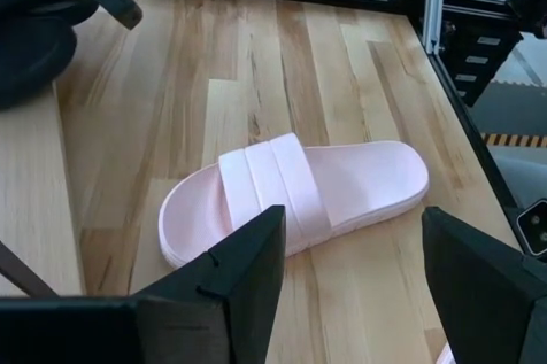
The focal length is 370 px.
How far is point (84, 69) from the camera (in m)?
0.405
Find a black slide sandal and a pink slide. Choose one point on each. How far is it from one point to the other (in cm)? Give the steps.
Black slide sandal: pixel (15, 49), depth ≈ 31.0 cm
Pink slide: pixel (344, 186), depth ≈ 34.5 cm
Difference in the image plane ≈ 30.2 cm
Depth difference = 34.5 - 31.0 = 3.5 cm
Distance = √(difference in the image plane² + depth difference²) = √(30.2² + 3.5²) = 30.4 cm
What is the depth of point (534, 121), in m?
2.002
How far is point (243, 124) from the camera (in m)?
0.404
